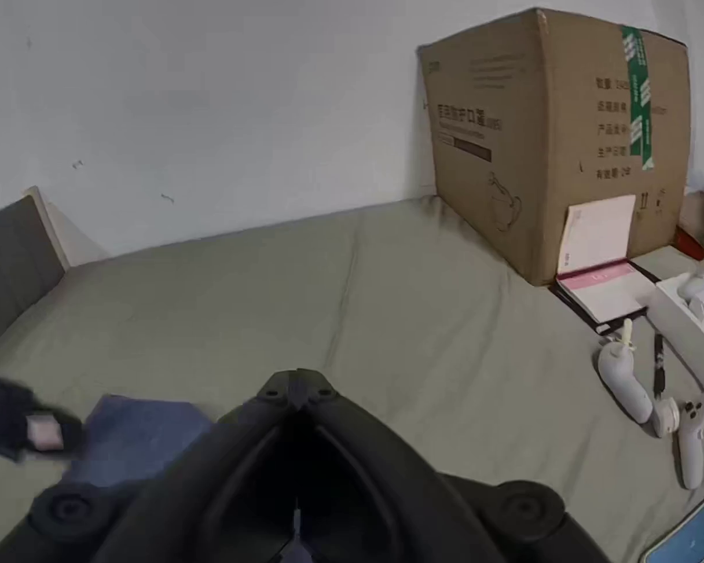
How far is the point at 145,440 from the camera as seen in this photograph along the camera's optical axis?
37.1cm

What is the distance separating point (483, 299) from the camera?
0.59m

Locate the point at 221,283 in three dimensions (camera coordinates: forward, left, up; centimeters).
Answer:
(76.3, 31.8, -0.9)

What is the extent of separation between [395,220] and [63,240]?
1306 mm

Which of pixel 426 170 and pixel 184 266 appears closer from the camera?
pixel 184 266

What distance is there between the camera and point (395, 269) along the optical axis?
72.0 centimetres

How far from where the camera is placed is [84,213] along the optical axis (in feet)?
3.12

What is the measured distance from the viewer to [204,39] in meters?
0.73

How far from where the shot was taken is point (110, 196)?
93.9cm

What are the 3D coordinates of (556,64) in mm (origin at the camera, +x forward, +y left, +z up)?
(391, -350, 325)

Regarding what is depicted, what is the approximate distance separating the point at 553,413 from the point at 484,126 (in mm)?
587

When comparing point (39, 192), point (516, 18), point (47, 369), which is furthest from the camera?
point (39, 192)

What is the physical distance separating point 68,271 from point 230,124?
91.1 cm

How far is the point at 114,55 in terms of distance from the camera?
0.69 meters

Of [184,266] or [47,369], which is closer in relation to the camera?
[47,369]

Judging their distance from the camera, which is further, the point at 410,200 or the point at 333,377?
the point at 410,200

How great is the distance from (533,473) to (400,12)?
1141mm

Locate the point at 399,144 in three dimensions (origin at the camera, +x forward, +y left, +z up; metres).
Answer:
(1.014, -0.166, 0.440)

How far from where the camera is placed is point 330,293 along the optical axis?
26.48 inches

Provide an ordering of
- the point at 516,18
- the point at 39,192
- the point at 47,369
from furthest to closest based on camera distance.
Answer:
the point at 39,192 → the point at 47,369 → the point at 516,18

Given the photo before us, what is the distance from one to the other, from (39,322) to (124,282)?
0.32 metres

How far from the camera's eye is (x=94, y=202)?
93.7 centimetres

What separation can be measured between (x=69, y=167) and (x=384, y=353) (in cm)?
124.1
